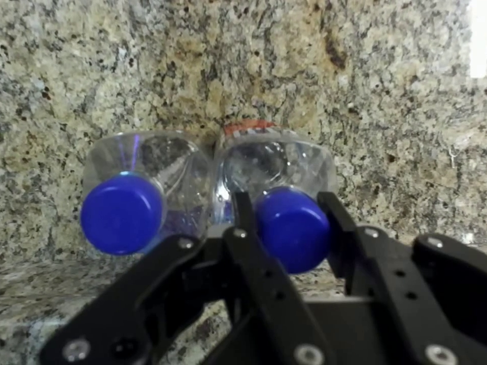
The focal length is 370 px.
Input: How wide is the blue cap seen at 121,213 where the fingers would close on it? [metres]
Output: 0.030 metres.
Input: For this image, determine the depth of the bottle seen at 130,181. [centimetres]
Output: 14.6 centimetres.
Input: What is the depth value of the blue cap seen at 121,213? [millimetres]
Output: 143 millimetres.
